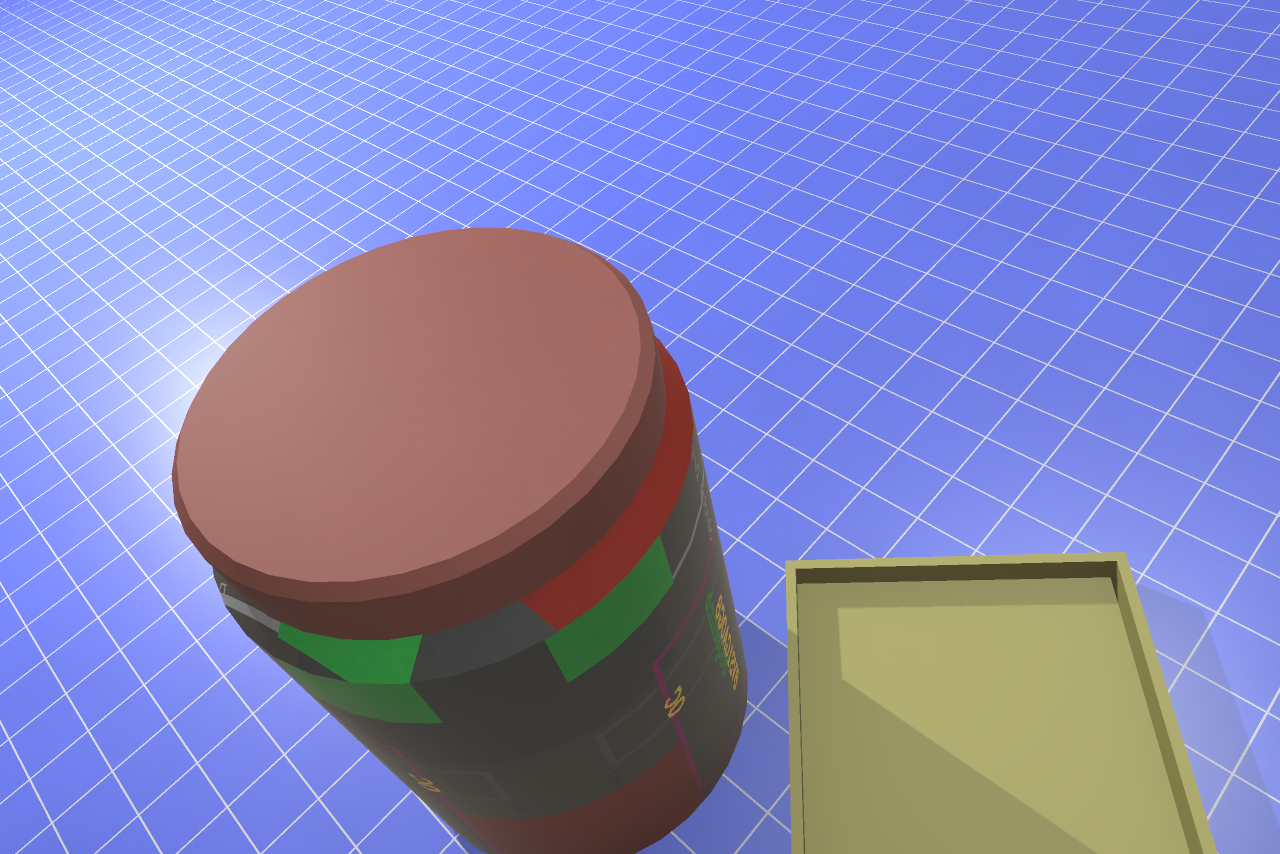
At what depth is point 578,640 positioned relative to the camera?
0.459 ft

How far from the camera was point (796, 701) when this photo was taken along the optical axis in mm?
218

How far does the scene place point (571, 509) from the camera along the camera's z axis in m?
0.127

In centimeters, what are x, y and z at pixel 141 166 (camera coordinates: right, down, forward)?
(-27.1, -14.2, 49.1)

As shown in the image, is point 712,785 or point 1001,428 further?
point 1001,428

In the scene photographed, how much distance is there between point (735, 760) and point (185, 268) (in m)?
0.340

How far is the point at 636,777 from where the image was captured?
181 millimetres

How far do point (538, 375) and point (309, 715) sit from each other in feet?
0.525

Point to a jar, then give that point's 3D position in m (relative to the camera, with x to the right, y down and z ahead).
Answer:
(479, 535), at (-0.022, 0.015, 0.124)

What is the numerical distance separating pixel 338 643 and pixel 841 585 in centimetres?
14.8

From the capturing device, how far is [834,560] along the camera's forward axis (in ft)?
0.791

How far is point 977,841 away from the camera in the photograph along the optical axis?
0.198 meters

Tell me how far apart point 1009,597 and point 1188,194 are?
186mm

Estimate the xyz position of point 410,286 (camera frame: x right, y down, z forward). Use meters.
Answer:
(-0.042, -0.026, 0.165)

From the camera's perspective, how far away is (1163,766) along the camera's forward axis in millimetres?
201

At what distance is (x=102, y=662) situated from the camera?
27.8cm

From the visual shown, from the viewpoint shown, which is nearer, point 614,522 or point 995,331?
point 614,522

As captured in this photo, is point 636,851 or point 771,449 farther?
point 771,449
